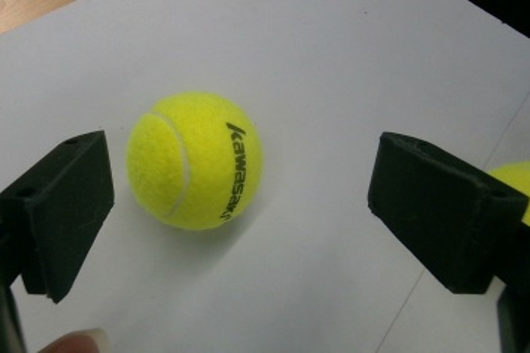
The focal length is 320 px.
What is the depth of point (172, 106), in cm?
13.9
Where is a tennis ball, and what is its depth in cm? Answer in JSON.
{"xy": [193, 155], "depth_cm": 12.9}
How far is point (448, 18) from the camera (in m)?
0.31
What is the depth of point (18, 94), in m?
0.20
